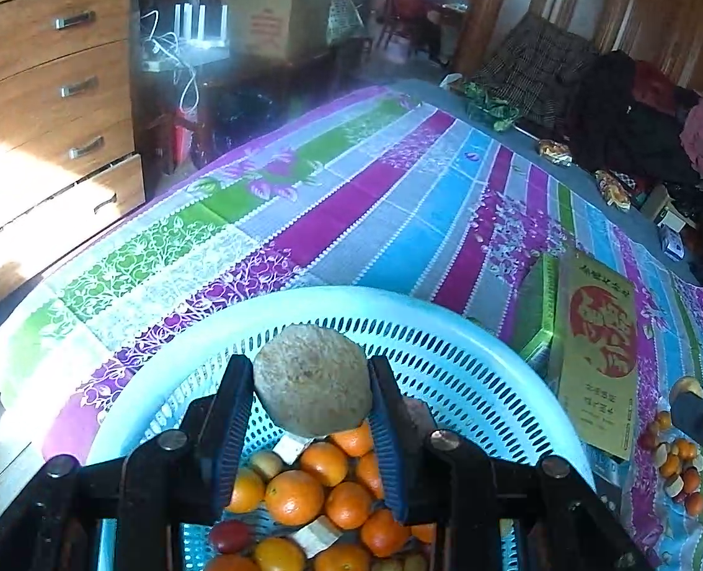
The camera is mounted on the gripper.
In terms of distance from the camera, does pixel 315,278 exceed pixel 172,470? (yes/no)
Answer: Yes
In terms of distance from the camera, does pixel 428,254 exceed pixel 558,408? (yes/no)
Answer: Yes
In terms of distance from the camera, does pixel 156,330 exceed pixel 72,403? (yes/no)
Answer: Yes
